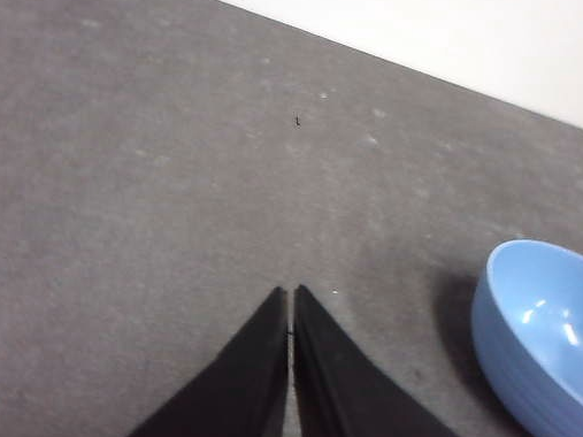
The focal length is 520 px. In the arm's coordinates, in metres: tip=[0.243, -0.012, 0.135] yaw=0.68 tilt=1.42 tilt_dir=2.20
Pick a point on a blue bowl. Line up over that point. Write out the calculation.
Blue bowl: at (565, 342)
Where the gripper would land: below the image
Error right in the image ≈ 0.216 m
Error up in the image ≈ 0.143 m
Image right, in the arm's axes = (cos(yaw), sin(yaw)) = (cos(0.68), sin(0.68)) = (0.778, 0.629)
Image up, in the arm's axes = (-sin(yaw), cos(yaw)) = (-0.629, 0.778)
Move = error right × image right + error up × image up = 0.216 × (0.778, 0.629) + 0.143 × (-0.629, 0.778) = (0.078, 0.247) m
Target = tip + move = (0.243, -0.012) + (0.078, 0.247) = (0.321, 0.235) m
Distance to move = √(0.078² + 0.247²) = 0.259 m
Already lined up (within 0.02 m)? 0.259 ≥ 0.02, so no
